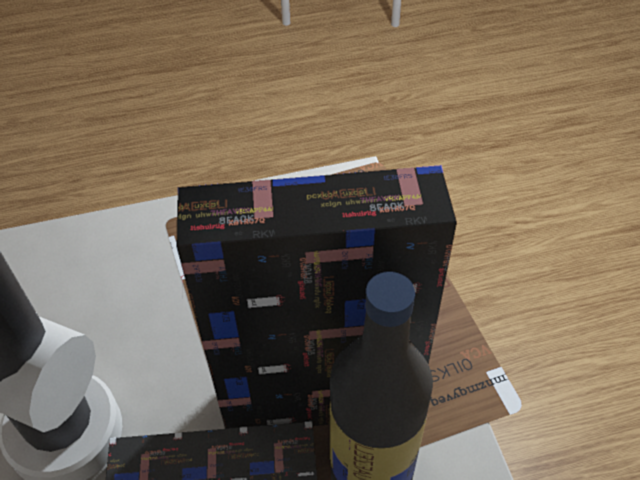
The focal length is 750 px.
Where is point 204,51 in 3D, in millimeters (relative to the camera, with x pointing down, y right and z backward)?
(-636, -390, -2530)

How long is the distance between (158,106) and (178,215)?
1940 mm

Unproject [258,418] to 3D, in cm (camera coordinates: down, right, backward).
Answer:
(16.8, -5.8, -70.5)

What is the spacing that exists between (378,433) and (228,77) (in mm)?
2047

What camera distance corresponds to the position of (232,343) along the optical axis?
0.595 metres

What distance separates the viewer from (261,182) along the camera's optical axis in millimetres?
527

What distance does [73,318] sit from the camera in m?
0.813

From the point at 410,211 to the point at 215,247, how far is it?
0.134m

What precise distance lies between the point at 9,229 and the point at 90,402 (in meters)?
0.288

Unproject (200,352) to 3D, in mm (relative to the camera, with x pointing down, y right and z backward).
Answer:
(118, -125, -785)

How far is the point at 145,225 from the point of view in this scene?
2.930 ft

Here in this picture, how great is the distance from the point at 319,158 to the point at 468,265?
555 mm

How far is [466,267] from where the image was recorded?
1.954 meters

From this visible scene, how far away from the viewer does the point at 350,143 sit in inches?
88.42

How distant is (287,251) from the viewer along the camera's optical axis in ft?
1.671

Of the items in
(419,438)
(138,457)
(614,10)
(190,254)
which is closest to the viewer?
(190,254)

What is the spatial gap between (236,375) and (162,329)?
194 millimetres

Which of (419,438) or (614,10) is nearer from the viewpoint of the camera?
(419,438)

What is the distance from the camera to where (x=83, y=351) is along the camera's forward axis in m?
0.621

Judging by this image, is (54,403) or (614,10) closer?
(54,403)

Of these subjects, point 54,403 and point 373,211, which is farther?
point 54,403

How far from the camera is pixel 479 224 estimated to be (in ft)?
6.706

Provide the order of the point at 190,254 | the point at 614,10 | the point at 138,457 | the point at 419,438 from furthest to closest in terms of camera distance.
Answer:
the point at 614,10 → the point at 138,457 → the point at 419,438 → the point at 190,254
